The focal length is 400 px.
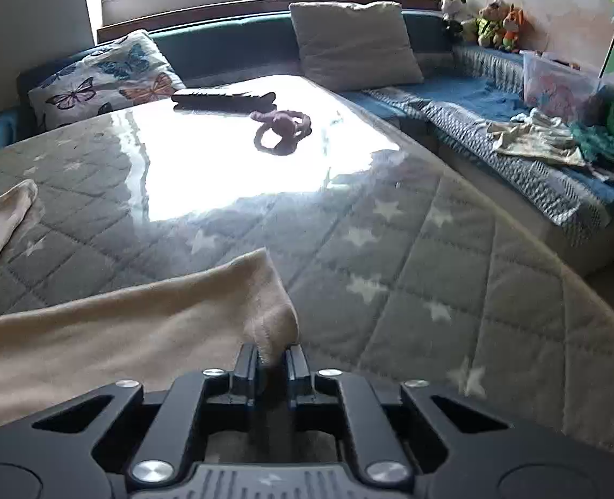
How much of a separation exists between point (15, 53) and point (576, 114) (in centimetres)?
249.0

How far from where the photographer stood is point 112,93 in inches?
52.77

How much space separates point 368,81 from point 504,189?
35.65 inches

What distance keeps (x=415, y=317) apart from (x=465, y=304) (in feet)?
0.100

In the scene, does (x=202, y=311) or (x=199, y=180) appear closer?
(x=202, y=311)

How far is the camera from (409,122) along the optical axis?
1.424m

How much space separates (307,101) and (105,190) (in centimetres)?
27.8

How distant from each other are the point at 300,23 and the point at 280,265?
1780mm

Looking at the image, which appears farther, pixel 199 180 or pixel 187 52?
pixel 187 52

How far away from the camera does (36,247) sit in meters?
0.258

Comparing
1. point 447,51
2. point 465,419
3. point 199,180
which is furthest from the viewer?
point 447,51

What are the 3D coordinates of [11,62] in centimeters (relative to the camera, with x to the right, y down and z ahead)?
(-143.4, -95.4, 141.9)

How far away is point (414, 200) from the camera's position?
0.282 m

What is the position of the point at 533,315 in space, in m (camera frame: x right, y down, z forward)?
(0.122, 0.034, 0.187)

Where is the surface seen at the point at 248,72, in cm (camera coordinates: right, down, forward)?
(-26.0, -83.7, 175.3)

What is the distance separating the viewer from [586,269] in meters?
1.019

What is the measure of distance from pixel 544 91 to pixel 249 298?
1.680 metres

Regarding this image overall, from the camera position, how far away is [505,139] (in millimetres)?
1153

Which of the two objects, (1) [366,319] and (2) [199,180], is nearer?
(1) [366,319]

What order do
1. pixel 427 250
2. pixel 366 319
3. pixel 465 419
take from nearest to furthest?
1. pixel 465 419
2. pixel 366 319
3. pixel 427 250

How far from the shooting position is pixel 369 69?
173.7cm

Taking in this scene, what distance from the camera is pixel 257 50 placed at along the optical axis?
1.718 m

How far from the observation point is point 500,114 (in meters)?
1.366
